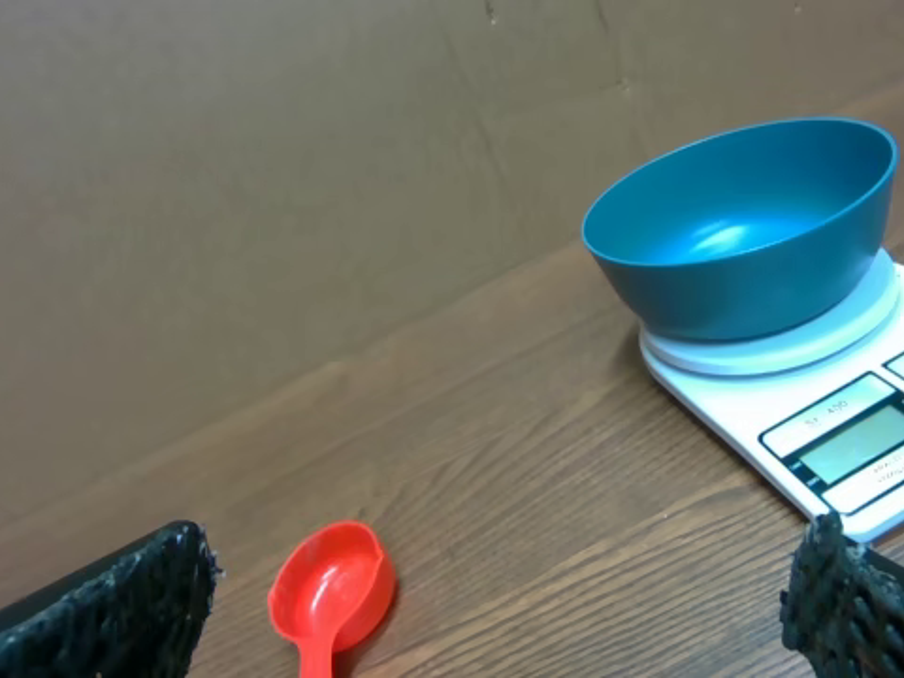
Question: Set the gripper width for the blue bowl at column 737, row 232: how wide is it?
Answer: Around 13.7 centimeters across.

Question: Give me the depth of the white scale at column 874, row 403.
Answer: Close to 28.0 centimeters.

